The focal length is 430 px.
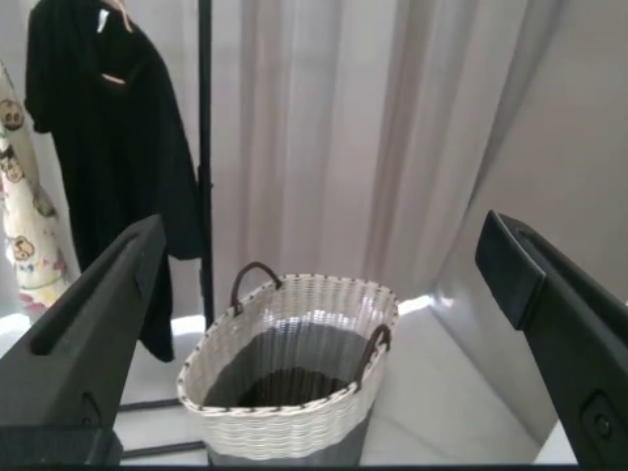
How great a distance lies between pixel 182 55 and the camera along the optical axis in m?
1.000

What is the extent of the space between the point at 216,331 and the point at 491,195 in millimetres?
1033

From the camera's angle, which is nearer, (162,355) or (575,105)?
(162,355)

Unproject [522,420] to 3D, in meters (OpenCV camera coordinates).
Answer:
(0.626, 0.559, 1.300)

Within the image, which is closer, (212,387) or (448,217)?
(212,387)

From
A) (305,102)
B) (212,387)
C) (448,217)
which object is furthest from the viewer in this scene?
(448,217)

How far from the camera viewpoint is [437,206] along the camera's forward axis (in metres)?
1.450

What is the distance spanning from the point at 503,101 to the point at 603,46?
11.02 inches

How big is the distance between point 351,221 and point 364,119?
1.084 feet

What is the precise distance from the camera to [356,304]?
1.012 m

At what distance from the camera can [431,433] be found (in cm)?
119.2

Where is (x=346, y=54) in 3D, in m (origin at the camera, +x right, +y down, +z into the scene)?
(0.079, -0.471, 1.101)

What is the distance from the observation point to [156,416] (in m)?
1.088

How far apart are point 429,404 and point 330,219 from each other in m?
0.632

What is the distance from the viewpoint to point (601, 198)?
110.2cm

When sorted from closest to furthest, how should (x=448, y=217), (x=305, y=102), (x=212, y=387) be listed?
(x=212, y=387), (x=305, y=102), (x=448, y=217)

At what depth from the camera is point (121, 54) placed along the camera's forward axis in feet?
1.882

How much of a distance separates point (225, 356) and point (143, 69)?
58.7 cm

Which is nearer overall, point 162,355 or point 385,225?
point 162,355

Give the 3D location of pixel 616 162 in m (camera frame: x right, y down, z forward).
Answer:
(0.738, -0.178, 1.066)

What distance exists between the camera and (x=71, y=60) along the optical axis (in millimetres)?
632

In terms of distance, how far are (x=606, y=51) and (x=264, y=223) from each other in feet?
3.266

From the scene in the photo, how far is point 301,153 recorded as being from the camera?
1207 mm
